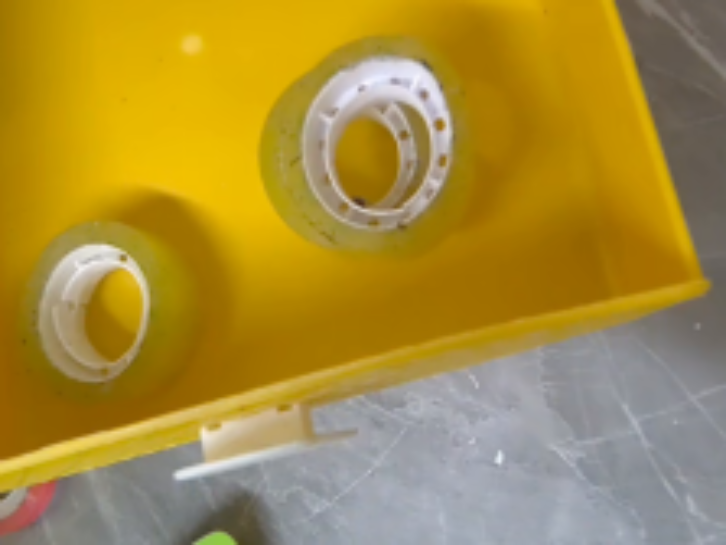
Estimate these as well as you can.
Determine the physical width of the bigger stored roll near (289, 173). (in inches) 2.2
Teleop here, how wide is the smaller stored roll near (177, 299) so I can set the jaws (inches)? 2.0
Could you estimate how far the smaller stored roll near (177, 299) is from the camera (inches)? 6.9
